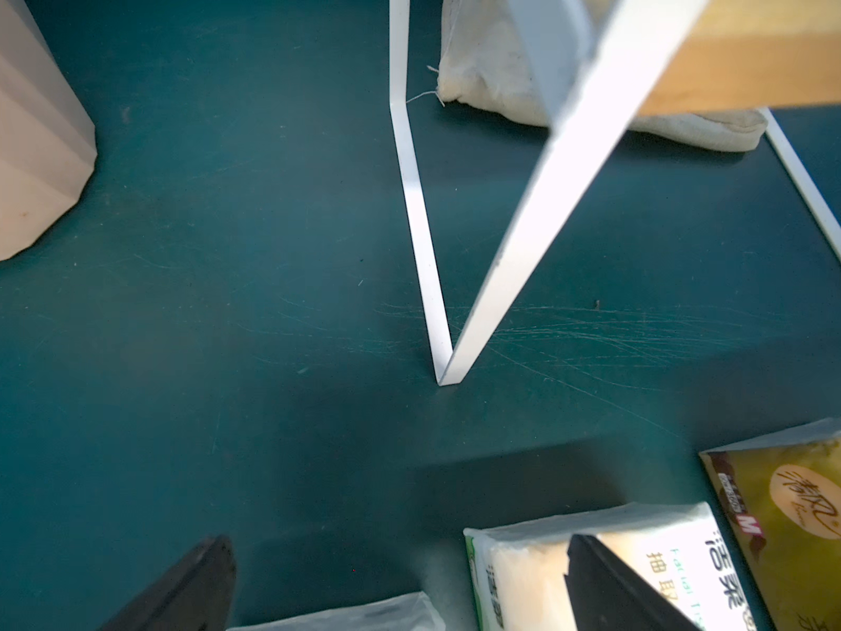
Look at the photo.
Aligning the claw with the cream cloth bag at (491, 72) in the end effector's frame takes 6.1 centimeters right and 12.6 centimeters up.
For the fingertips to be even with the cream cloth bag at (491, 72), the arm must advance 22.5 centimeters.
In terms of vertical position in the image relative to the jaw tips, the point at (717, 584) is further down.
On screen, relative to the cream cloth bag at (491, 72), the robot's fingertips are lower.
